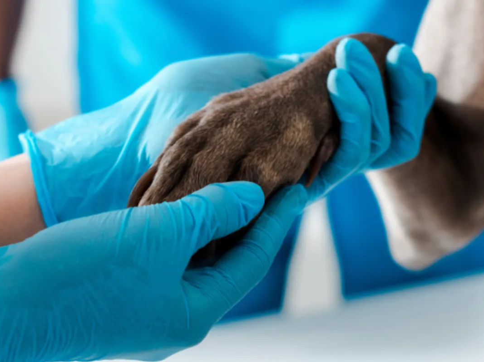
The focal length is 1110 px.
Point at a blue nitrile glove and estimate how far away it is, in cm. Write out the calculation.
Pixel: (183, 88)
Edge pixels: (34, 158), (432, 88)
Span in pixels = √((432 − 34)² + (158 − 88)²) = 404 px
Physical span ≈ 20.0 cm
Distance = focal length × physical span ÷ span in pixels = 1110 × 20.0 ÷ 404 = 55.0 cm
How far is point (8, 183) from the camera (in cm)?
56.5
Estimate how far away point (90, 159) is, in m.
0.551
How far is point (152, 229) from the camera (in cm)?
45.1
